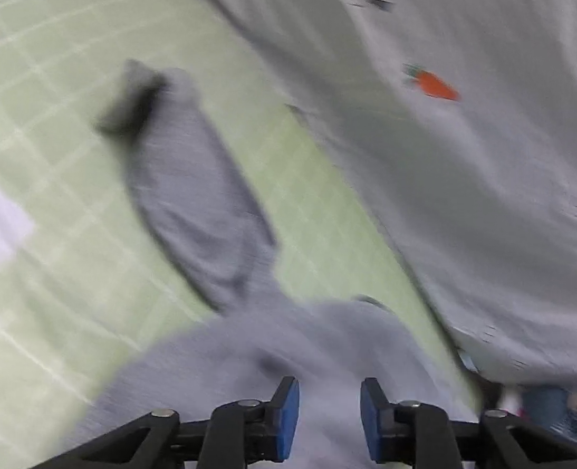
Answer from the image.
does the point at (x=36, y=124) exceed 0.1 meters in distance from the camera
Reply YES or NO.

YES

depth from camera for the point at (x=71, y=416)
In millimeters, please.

The point at (x=71, y=416) sits about 176 millimeters away.

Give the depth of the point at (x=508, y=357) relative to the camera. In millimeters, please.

The camera is 557 millimeters from the point at (x=508, y=357).

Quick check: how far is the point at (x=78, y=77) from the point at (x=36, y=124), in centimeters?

Roughly 6.1 centimeters.

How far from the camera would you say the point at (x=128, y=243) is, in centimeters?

About 25.0 centimeters from the camera.

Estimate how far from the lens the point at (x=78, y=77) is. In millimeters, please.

The point at (x=78, y=77) sits about 257 millimeters away.

